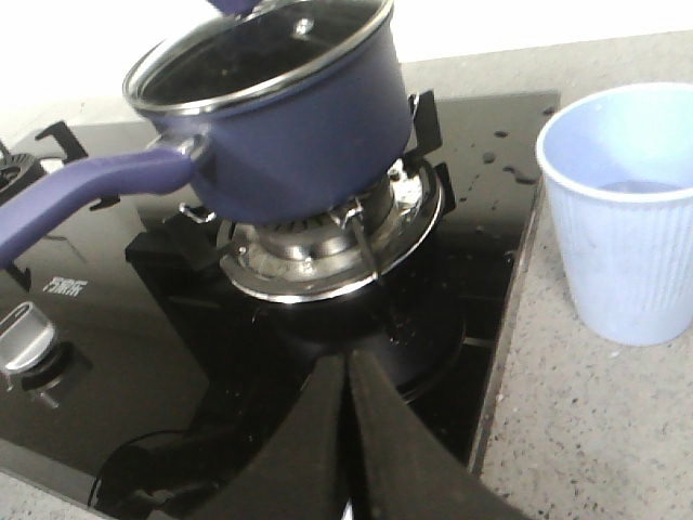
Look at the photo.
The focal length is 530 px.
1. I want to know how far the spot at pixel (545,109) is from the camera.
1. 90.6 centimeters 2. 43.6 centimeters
2
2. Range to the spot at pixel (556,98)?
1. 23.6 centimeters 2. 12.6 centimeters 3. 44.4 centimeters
3
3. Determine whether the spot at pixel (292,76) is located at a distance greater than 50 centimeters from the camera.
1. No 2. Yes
1
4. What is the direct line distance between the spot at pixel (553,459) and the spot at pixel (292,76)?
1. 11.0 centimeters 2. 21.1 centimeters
2
